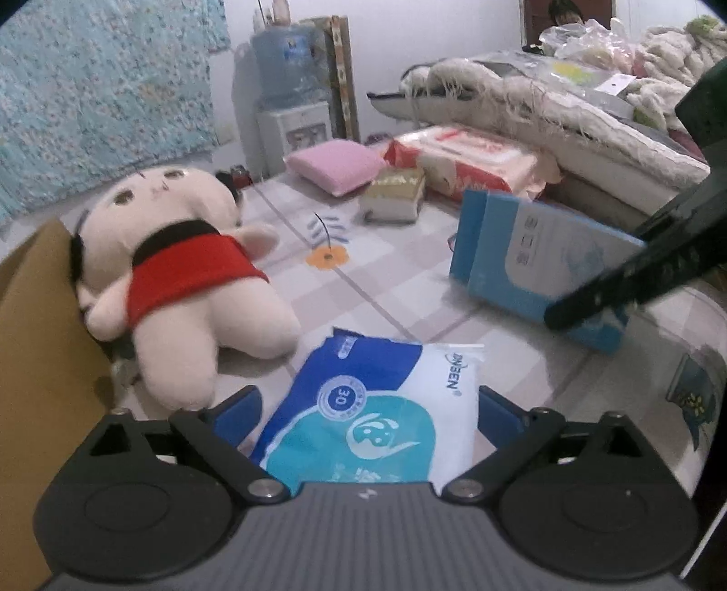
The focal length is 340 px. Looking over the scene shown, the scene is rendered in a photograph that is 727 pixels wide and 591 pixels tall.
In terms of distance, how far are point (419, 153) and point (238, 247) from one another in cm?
23.0

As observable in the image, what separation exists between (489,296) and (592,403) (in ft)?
0.302

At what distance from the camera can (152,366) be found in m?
0.161

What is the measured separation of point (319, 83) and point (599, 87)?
1311mm

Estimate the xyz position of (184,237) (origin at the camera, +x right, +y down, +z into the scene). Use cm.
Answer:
(-12.1, -4.9, 20.2)

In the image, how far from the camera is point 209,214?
23.7cm

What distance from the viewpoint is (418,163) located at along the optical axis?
1.119 feet

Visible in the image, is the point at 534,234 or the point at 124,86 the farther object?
the point at 124,86

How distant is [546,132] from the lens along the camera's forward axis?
0.303 metres

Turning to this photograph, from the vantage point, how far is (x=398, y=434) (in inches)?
4.56

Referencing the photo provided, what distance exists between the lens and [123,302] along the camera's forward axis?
183mm

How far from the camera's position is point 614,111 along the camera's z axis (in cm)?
28.7

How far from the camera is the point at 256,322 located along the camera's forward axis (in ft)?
0.598

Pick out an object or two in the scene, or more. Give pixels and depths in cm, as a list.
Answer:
- gold-topped tissue pack (395, 193): 30.6 cm
- plush doll (182, 273): 18.6 cm
- blue-and-white tissue pack (364, 409): 12.6 cm
- light blue box (523, 254): 18.0 cm
- pink cushion (336, 163): 36.3 cm
- red-and-white soft pack (467, 163): 30.7 cm

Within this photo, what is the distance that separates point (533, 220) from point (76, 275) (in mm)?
325

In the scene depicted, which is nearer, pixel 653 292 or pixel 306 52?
pixel 653 292

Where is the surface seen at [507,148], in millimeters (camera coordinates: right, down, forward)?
(156, -181, 328)
